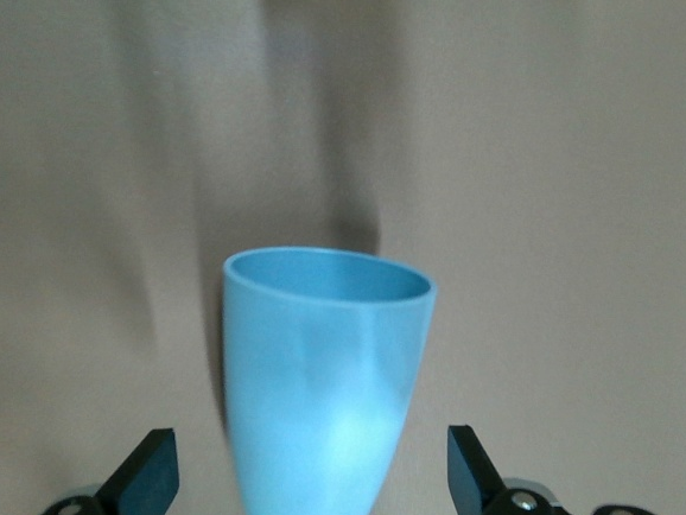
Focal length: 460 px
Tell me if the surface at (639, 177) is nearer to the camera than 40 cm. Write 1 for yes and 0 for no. 1
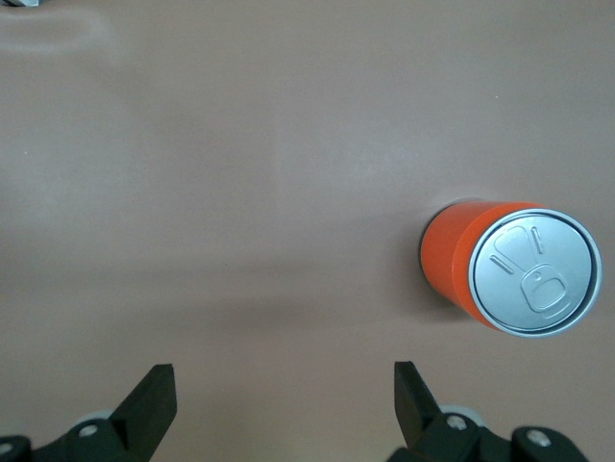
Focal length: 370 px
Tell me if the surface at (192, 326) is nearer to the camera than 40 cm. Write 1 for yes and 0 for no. 0
